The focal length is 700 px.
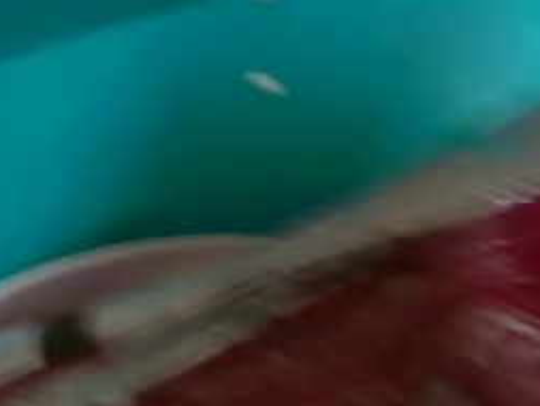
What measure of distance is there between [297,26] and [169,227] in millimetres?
43

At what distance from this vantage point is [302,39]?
0.399 feet

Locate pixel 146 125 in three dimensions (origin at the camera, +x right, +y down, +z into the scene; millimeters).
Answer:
(-23, -14, 126)

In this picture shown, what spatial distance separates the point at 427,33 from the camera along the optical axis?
119mm

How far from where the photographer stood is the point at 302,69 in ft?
0.401

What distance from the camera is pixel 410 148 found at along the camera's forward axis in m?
0.121

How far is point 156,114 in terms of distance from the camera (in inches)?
4.96

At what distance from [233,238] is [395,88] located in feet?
0.123

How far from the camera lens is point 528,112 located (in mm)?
118

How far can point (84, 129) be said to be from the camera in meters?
0.128

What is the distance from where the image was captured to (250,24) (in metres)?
0.122

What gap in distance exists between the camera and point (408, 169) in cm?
12.0

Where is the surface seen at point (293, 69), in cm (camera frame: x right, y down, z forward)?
(0.4, -2.3, 12.2)

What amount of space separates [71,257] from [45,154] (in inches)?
0.80

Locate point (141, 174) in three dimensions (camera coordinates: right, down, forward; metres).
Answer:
(-0.024, -0.005, 0.127)
